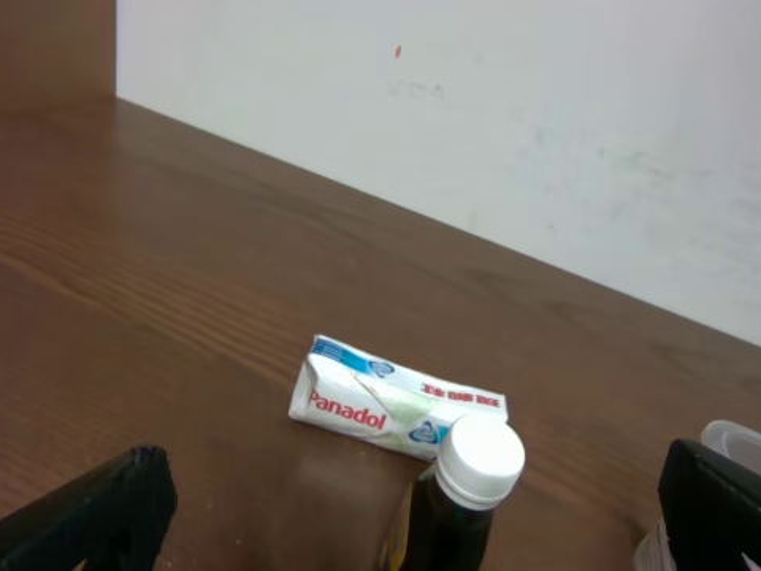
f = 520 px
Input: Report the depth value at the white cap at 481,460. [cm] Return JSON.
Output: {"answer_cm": 18.3}
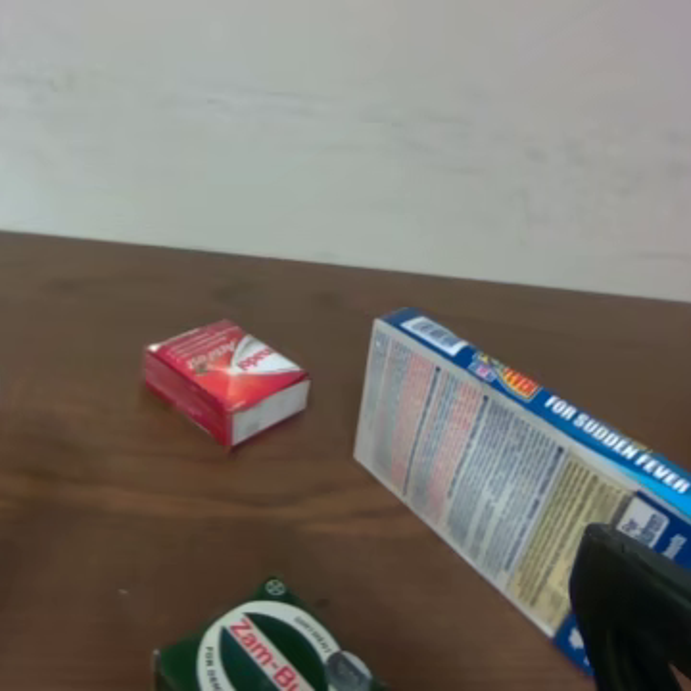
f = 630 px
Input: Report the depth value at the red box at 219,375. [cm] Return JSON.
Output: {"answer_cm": 37.5}
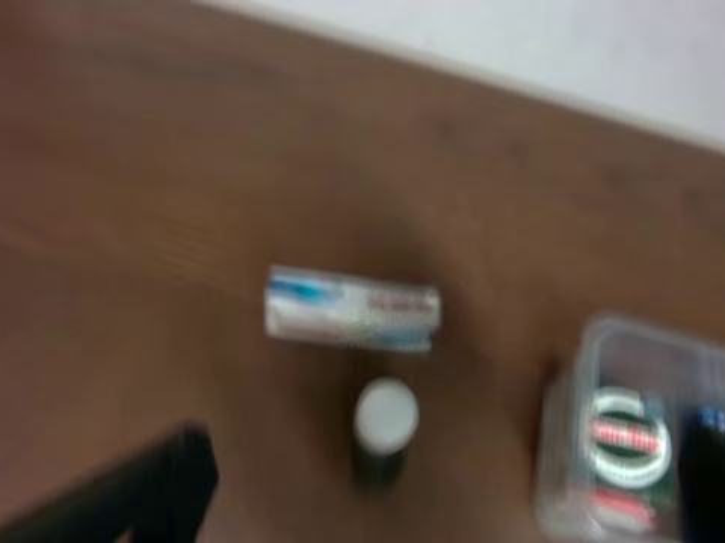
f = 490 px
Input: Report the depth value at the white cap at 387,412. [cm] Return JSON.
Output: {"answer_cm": 24.5}
